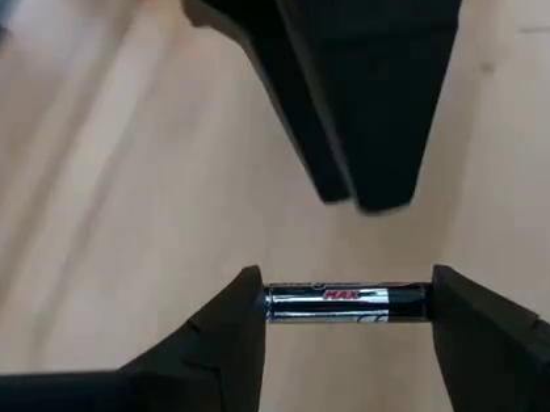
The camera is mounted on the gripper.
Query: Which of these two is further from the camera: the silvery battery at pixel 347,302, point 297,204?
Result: Point 297,204
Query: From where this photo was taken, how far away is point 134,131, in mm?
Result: About 255 mm
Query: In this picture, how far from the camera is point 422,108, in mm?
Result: About 83 mm
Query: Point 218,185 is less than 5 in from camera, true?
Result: No
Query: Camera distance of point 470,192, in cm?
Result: About 15.3 cm
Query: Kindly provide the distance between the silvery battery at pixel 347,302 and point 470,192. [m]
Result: About 0.079 m
